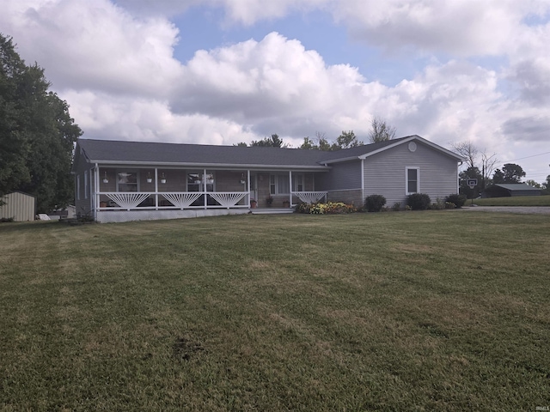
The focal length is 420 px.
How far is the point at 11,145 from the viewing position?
18.8m

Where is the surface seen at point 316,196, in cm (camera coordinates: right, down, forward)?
(222, -48, 2222)

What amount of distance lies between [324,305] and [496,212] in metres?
14.2

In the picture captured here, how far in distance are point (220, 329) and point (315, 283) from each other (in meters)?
1.74

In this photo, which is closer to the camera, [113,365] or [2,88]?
[113,365]

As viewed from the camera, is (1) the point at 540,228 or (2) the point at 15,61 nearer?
(1) the point at 540,228

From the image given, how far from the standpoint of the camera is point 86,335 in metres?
3.71

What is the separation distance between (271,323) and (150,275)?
99.2 inches

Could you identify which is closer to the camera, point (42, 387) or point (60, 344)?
point (42, 387)

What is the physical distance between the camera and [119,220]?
1759 cm

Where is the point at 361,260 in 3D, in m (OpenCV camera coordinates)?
(1.32, 0.83, 6.35)

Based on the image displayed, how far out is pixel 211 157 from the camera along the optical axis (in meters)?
20.9

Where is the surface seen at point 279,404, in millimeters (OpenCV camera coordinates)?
(30, 1254, 2629)

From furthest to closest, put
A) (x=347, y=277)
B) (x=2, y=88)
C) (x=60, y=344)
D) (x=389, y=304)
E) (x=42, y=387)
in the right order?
(x=2, y=88) > (x=347, y=277) > (x=389, y=304) > (x=60, y=344) > (x=42, y=387)

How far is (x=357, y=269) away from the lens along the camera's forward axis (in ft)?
19.1

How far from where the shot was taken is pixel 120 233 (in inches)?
454

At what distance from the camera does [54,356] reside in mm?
3293

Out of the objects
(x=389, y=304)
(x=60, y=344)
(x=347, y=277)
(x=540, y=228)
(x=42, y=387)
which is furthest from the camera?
(x=540, y=228)

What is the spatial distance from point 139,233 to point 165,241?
2.63 meters

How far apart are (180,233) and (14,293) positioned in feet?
17.8

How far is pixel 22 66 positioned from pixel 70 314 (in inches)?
874

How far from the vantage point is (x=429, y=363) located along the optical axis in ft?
10.2

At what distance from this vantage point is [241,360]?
3.20m
